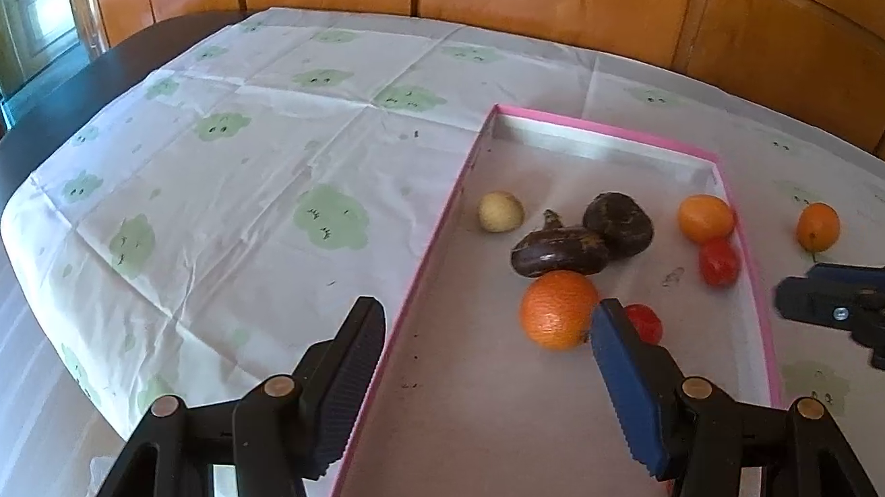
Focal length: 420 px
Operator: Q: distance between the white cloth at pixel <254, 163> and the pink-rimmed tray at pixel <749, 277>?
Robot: Looks like 36.9cm.
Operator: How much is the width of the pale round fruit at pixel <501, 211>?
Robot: Looks like 2.8cm.
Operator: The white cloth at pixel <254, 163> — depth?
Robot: 30.0cm, roughly.
